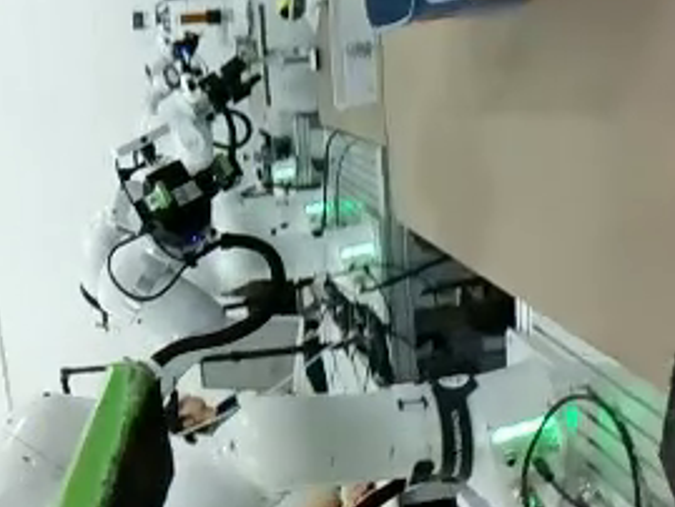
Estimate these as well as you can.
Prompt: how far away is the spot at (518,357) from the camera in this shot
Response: 120.1 cm from the camera.

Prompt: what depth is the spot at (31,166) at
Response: Its depth is about 463.8 cm.

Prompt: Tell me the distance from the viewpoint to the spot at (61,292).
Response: Its depth is about 475.1 cm.

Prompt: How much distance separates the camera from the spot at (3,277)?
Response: Roughly 463.5 cm.

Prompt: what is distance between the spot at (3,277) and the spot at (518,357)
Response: They're about 398.3 cm apart.

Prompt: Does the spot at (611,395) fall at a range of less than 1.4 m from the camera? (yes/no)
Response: yes

